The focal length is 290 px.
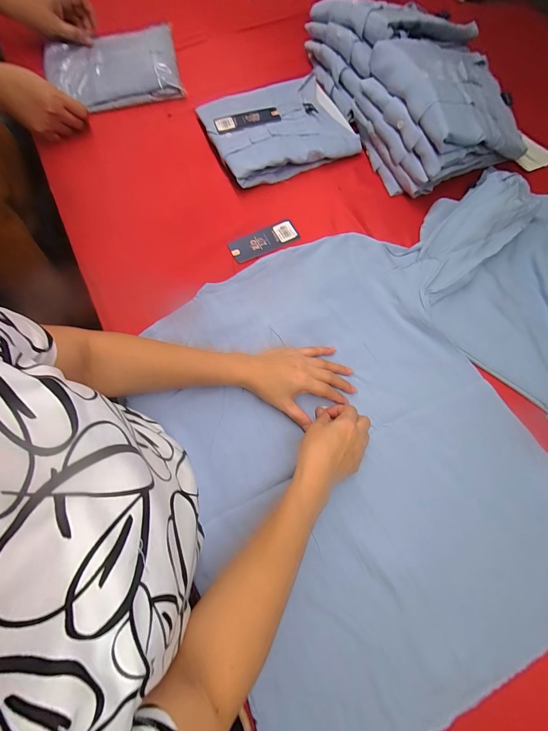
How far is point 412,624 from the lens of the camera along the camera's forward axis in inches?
14.08

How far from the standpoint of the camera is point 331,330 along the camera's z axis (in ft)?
1.500

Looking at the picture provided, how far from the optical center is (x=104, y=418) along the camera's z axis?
9.51 inches

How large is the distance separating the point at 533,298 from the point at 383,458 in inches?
14.46

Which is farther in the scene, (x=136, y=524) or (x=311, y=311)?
(x=311, y=311)

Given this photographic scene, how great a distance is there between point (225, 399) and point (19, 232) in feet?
2.304

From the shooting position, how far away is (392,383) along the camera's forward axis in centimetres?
44.5

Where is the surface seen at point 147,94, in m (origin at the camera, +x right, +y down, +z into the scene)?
(-0.242, -0.519, 0.559)

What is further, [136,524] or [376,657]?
[376,657]

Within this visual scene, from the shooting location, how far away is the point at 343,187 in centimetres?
53.9

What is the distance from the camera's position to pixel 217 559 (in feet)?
1.210

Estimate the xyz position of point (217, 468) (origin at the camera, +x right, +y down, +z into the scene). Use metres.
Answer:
(-0.077, 0.140, 0.401)

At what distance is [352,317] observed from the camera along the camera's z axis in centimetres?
46.0

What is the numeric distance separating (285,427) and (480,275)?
397 millimetres

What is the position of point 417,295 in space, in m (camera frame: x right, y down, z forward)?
(0.226, -0.110, 0.460)

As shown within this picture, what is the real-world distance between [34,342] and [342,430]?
0.326 metres

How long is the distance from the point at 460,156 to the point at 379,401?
41.6cm

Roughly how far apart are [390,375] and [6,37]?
101.3 centimetres

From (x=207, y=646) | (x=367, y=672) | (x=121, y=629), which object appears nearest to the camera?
(x=121, y=629)

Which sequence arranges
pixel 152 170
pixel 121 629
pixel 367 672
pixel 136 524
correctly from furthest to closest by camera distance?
1. pixel 152 170
2. pixel 367 672
3. pixel 136 524
4. pixel 121 629

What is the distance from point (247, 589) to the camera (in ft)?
0.915

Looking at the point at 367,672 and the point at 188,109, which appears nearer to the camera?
the point at 367,672

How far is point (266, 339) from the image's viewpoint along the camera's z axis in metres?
0.452
